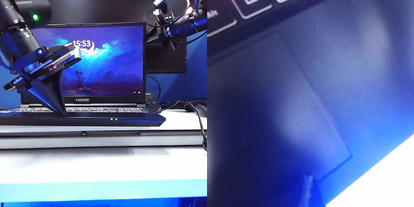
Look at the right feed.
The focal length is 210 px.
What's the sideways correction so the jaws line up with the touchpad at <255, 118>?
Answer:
Left: 2.0 centimetres.
